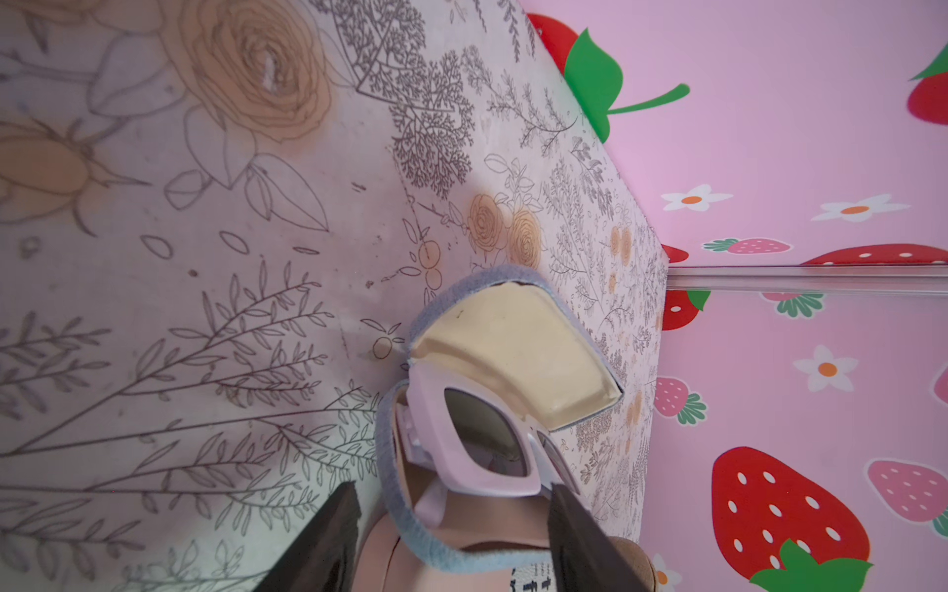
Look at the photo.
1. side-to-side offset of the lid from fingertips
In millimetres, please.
Right: 17 millimetres.
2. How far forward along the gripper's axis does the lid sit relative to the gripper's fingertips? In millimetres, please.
Approx. 53 millimetres.
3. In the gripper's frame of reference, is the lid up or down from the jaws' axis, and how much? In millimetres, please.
Up: 15 millimetres.
